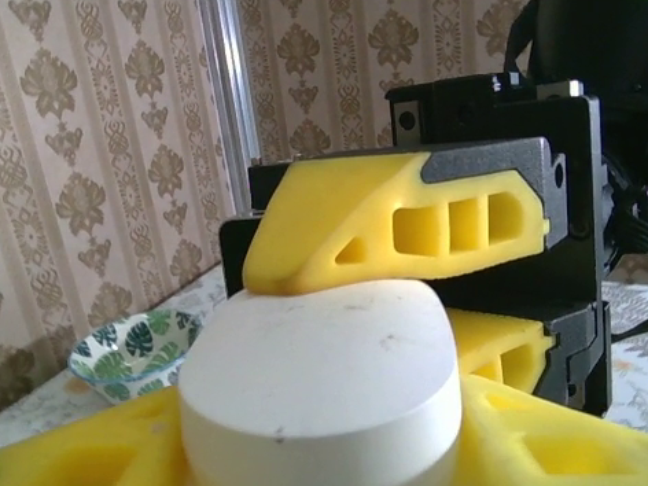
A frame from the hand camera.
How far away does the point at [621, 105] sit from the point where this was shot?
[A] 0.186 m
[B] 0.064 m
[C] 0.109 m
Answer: A
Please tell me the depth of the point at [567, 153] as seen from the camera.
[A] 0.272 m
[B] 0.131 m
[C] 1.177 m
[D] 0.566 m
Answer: B
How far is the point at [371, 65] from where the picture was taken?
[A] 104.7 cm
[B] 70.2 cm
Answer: B
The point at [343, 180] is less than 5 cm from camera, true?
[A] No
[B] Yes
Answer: A
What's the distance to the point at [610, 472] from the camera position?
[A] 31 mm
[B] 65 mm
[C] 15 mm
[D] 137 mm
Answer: B
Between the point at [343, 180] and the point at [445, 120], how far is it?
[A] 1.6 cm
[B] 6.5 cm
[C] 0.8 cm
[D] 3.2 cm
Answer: B
